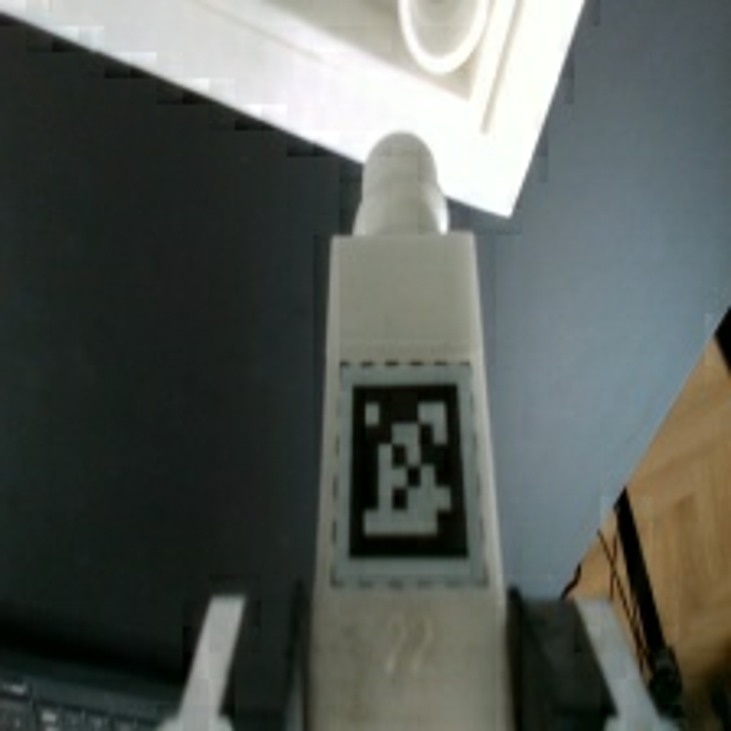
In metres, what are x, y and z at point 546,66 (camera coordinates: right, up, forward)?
(0.068, 0.063, 0.199)

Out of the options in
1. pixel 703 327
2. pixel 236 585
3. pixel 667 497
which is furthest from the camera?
pixel 667 497

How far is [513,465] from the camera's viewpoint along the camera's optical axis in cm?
33.9

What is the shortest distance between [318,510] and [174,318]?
0.406 ft

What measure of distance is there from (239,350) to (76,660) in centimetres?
25.9

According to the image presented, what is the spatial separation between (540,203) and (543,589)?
0.208m

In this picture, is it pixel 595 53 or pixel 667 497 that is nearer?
pixel 595 53

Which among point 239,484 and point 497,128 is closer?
point 497,128

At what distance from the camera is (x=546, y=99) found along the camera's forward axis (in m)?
0.204

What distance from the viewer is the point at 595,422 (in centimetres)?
32.4

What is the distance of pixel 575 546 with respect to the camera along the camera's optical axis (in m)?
0.378

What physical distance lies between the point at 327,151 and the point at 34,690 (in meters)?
0.371

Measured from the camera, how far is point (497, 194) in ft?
0.726

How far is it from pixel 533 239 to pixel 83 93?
0.713 ft

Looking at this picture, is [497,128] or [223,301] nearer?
[497,128]

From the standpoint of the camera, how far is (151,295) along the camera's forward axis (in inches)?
10.87

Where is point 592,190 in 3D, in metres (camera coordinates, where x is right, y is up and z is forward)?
(0.110, 0.047, 0.256)

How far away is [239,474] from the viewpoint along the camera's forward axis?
13.30 inches

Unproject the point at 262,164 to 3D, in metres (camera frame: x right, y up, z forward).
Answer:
(-0.052, 0.052, 0.246)

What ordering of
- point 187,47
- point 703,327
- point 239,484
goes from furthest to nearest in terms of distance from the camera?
point 239,484 → point 703,327 → point 187,47

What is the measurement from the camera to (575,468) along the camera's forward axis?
1.123 ft

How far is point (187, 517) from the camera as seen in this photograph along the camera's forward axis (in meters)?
0.355

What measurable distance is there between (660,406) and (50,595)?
1.425ft
